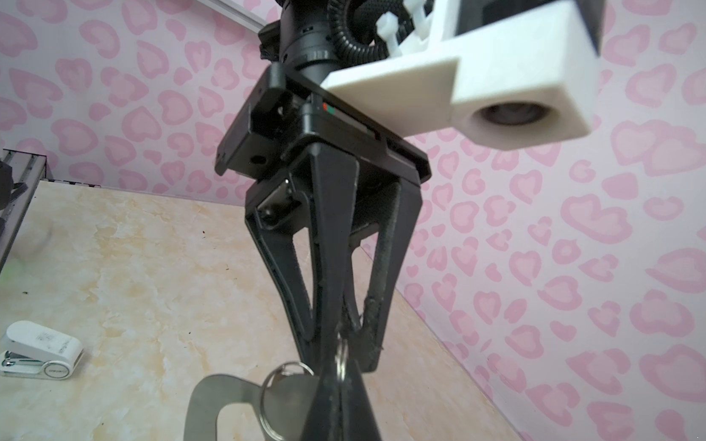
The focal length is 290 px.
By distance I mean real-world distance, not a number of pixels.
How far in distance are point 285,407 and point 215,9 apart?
693mm

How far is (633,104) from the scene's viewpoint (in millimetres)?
503

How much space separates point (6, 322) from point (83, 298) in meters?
0.069

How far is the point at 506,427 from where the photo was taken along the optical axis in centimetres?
54.1

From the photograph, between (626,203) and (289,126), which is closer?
(289,126)

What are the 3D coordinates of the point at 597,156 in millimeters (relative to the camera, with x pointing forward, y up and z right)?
(531, 109, 435)

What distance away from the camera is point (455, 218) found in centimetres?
70.7

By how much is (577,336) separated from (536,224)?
19.5 centimetres

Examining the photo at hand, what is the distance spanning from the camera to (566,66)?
70mm

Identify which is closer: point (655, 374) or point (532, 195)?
point (655, 374)

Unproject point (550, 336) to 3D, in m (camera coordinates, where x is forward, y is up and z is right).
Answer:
(0.552, -0.200, 0.364)

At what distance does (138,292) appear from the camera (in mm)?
405

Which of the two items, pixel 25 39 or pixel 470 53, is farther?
pixel 25 39

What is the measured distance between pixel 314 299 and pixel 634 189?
2.023ft

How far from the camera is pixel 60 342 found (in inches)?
10.99

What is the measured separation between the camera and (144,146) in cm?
61.7

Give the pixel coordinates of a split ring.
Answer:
[283,367]

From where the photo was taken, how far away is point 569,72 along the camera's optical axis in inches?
2.81
